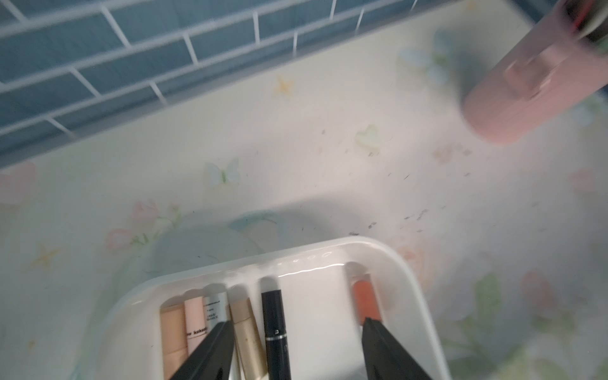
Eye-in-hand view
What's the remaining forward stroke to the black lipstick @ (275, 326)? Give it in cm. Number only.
6.2
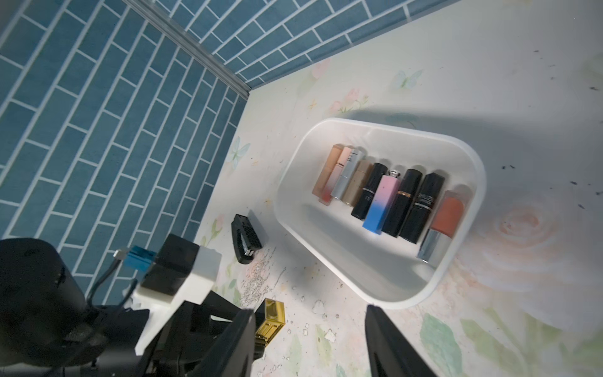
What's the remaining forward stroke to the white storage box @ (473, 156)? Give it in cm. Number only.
11.8
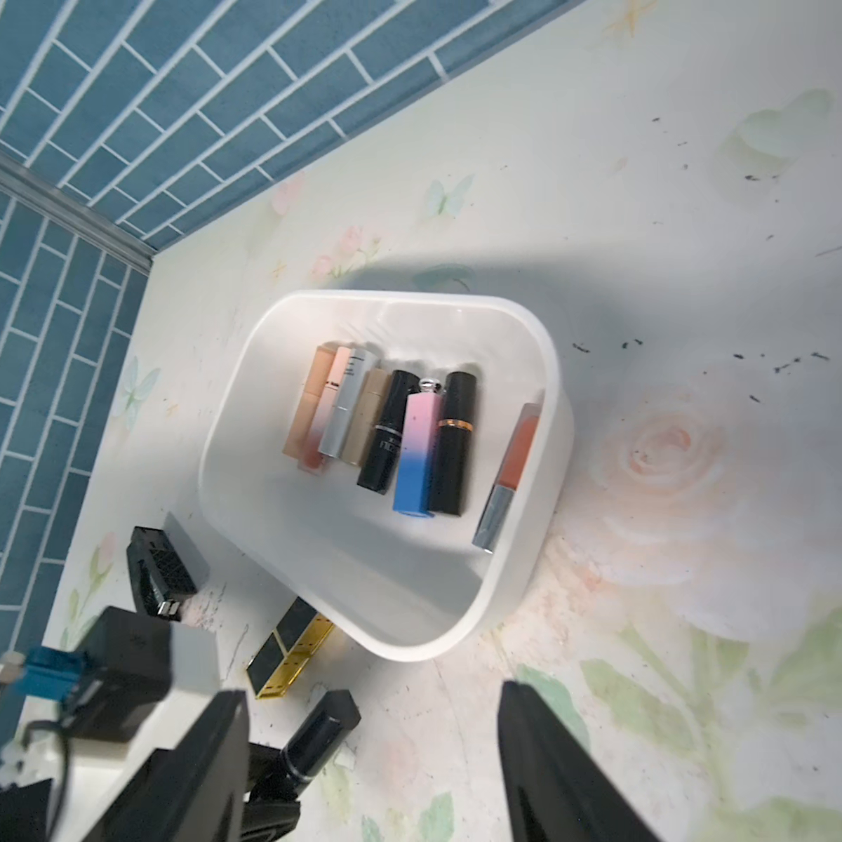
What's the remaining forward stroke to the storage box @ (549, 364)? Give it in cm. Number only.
13.1
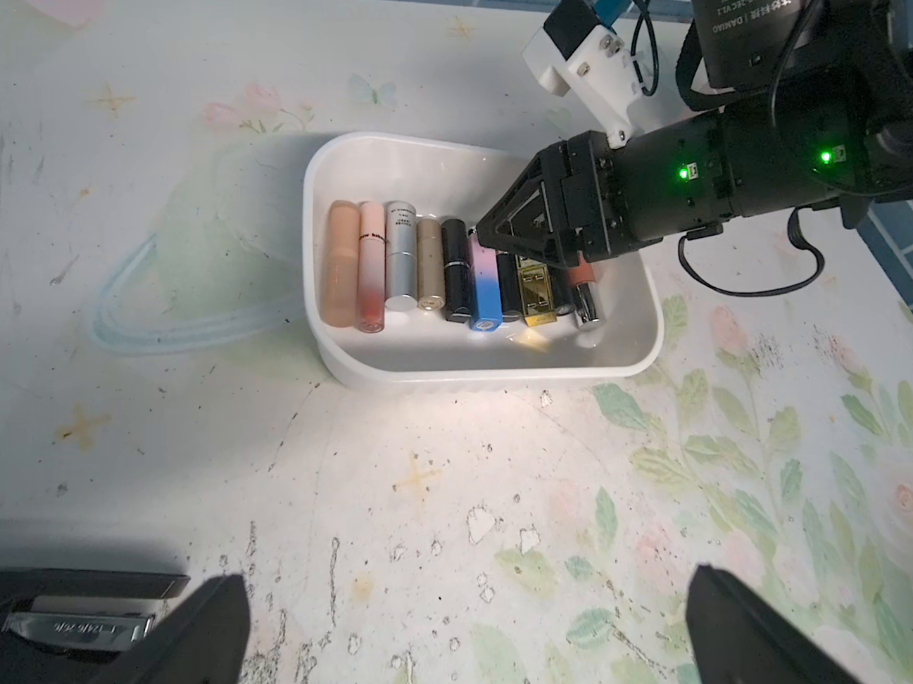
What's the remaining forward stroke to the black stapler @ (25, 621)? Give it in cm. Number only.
6.1
